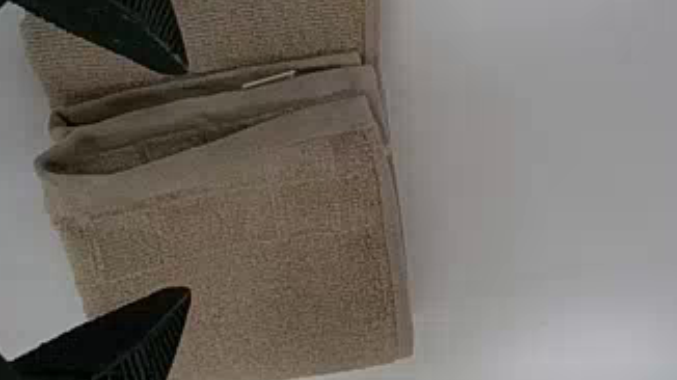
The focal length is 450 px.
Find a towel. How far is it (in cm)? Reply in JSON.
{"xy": [214, 171], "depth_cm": 22.0}
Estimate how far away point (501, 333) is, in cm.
30.0
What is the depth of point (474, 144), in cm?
27.1
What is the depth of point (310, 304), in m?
0.248
